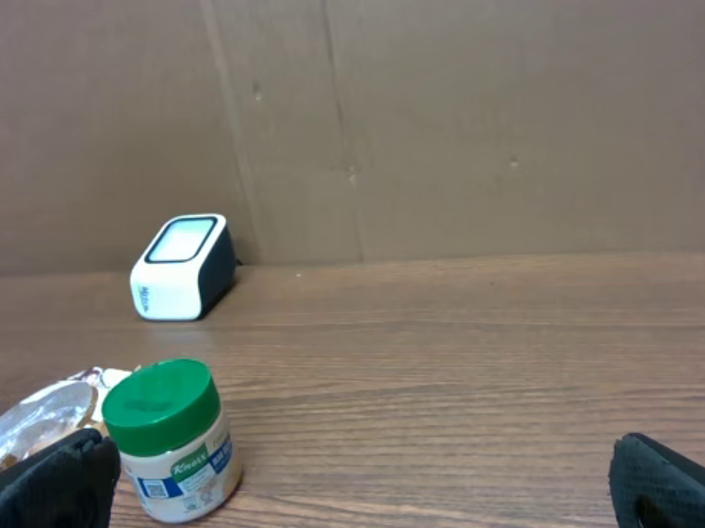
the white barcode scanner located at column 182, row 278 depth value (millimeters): 555
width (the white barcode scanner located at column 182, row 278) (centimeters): 11.5
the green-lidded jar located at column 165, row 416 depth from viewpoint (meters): 0.283
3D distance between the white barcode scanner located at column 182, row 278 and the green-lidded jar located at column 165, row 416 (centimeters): 29.8
